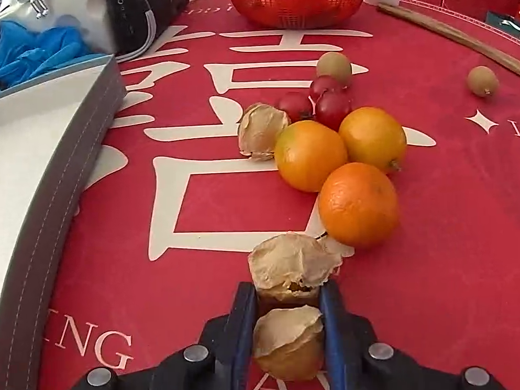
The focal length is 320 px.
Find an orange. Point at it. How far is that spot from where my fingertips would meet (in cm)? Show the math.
Where the fingertips would meet: pixel (285, 295), depth ~ 13.1 cm
Orange: pixel (356, 202), depth ~ 12.2 cm
Forward = object depth - fingertip depth = 12.2 - 13.1 = -0.9 cm
Right of the fingertips ~ 2.7 cm
Down from the fingertips ~ -3.8 cm
Straight-line distance = sqrt(forward**2 + right**2 + down**2) = sqrt((-0.9)**2 + 2.7**2 + (-3.8)**2) = 4.7 cm
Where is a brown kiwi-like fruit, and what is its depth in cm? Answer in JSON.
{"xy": [484, 84], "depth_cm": 20.2}
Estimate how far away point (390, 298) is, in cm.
12.8
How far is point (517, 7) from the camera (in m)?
0.940
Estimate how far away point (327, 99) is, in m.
0.176
